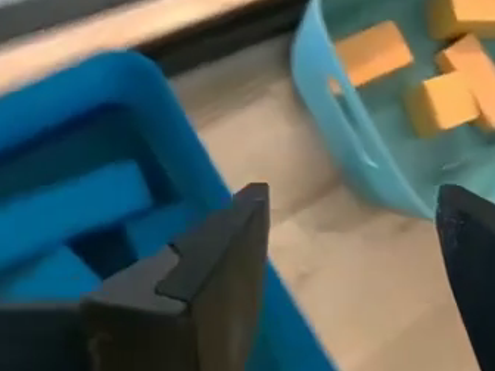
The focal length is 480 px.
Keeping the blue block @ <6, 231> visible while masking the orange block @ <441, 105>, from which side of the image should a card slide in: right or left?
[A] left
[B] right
[B]
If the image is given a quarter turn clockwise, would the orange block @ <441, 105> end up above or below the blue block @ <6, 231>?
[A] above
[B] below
[B]
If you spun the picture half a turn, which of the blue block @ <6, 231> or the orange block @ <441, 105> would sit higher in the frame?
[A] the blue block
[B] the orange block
[A]
